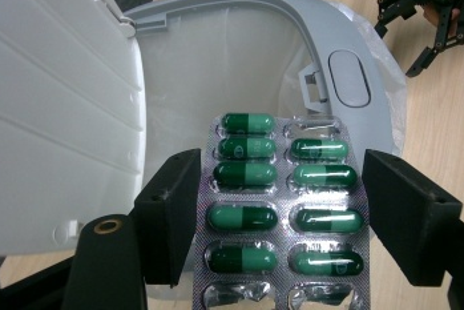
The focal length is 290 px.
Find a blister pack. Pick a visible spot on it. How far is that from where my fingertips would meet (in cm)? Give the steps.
Where the fingertips would meet: pixel (281, 169), depth ≈ 11.4 cm
Blister pack: pixel (281, 253), depth ≈ 7.8 cm
Ahead = object depth - fingertip depth = 7.8 - 11.4 = -3.6 cm
Right of the fingertips ≈ -0.3 cm
Down from the fingertips ≈ 2.0 cm
Distance = sqrt(ahead^2 + right^2 + down^2) = sqrt((-3.6)^2 + (-0.3)^2 + 2.0^2) = 4.1 cm
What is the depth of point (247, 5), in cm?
21.3
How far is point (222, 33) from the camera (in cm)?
22.8
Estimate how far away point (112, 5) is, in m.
0.20
